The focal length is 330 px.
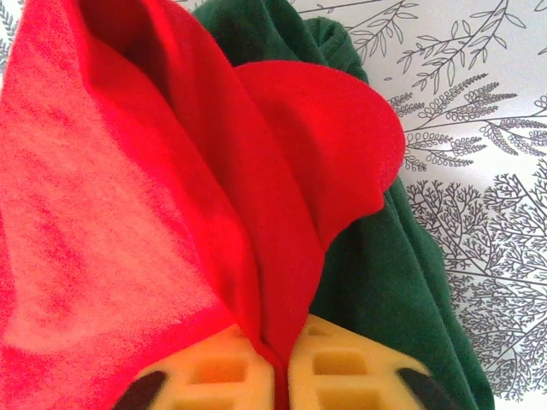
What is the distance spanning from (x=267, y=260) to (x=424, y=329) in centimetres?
6.6

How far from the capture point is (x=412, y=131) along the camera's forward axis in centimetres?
14.5

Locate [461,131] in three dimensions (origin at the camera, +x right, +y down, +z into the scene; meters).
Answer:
(0.078, -0.031, 0.139)

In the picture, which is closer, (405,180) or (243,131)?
(243,131)

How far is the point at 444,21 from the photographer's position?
135 mm

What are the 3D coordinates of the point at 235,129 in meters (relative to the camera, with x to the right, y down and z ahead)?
(-0.009, -0.016, 0.071)

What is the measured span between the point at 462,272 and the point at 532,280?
0.086 feet

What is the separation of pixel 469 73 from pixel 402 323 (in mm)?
103

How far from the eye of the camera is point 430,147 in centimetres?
14.4

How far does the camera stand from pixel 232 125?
0.071 metres

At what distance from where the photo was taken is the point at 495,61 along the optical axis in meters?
0.131

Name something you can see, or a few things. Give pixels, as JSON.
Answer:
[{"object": "green shirt", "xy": [402, 282]}]

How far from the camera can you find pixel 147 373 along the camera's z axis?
0.062 meters

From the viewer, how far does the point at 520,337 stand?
0.144 metres

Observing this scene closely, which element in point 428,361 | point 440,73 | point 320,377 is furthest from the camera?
point 440,73

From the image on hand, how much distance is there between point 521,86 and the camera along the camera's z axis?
13.0 cm

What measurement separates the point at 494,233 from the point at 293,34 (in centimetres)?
11.7

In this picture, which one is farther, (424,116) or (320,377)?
(424,116)
